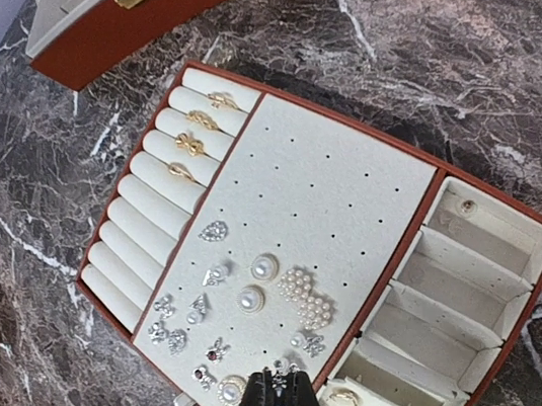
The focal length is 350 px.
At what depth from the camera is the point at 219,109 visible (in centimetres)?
17.6

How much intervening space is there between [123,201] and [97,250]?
0.112 feet

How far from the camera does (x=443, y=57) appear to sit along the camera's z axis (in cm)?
15.8

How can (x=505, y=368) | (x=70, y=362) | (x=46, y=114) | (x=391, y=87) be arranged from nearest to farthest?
1. (x=505, y=368)
2. (x=391, y=87)
3. (x=70, y=362)
4. (x=46, y=114)

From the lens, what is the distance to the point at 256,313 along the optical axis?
0.145 metres

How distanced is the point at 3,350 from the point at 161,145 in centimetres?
28.2

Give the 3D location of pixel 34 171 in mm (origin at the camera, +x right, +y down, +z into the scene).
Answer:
(-219, -30, 271)

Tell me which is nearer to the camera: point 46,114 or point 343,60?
point 343,60

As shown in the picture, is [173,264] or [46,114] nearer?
[173,264]

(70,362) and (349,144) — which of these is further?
(70,362)

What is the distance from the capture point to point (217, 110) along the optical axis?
176 millimetres

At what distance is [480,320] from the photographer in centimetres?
12.8

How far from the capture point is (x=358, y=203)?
13.9 cm

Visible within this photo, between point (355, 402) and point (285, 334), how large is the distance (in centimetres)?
4.3

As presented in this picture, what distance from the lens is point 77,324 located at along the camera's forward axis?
8.48 inches

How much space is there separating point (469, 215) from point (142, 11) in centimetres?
24.0

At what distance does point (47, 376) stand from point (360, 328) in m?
0.258

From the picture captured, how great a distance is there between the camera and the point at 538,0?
0.140m

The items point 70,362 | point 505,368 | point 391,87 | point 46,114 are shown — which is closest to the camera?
point 505,368

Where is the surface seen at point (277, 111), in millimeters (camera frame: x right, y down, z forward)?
(3, -43, 161)

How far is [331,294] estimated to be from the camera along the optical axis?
0.443 feet

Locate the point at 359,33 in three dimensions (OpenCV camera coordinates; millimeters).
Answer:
(50, -97, 178)

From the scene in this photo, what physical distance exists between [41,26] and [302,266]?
0.289 metres
